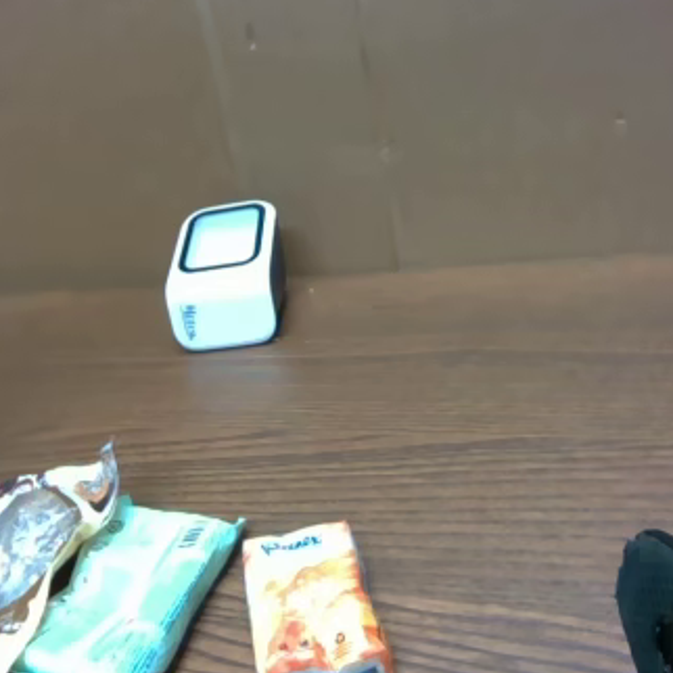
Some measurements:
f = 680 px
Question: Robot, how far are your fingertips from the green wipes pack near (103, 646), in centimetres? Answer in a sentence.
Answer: The gap between the jaw tips and the green wipes pack near (103, 646) is about 22.7 centimetres.

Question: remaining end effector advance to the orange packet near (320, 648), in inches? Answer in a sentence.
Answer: For the fingertips to be even with the orange packet near (320, 648), the arm must advance 4.4 inches.

